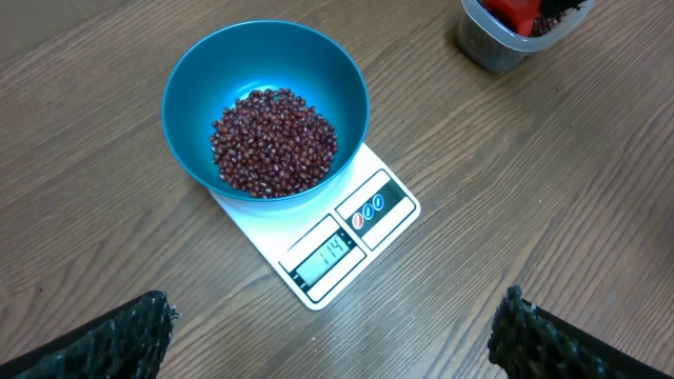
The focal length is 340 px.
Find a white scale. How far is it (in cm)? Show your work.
Pixel: (319, 233)
Endpoints: (262, 254), (375, 155)
Size in the image = sqrt((375 - 262)^2 + (254 - 155)^2) = 150 px
Physical size ≈ 15.0 cm
Distance = focal length * physical size / size in the image = 340 * 15.0 / 150 = 34.0 cm
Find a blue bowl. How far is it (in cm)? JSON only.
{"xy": [263, 54], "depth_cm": 32.7}
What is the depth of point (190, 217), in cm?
34.5
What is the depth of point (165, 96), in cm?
26.9
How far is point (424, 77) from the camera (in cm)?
42.2
